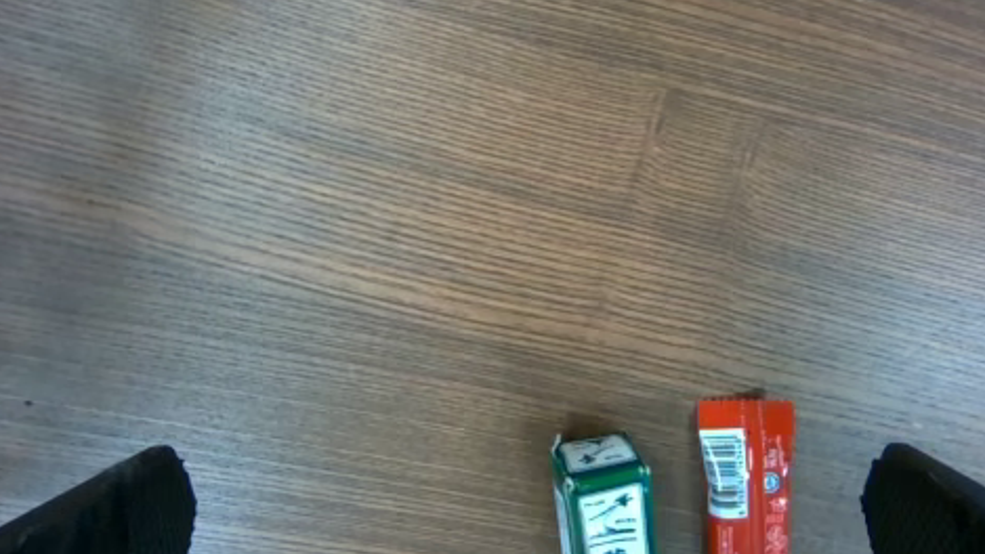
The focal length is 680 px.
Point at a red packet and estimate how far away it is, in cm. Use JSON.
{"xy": [744, 422], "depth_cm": 24.7}
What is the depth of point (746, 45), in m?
0.238
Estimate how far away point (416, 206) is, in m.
0.233
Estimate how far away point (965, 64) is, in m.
0.248
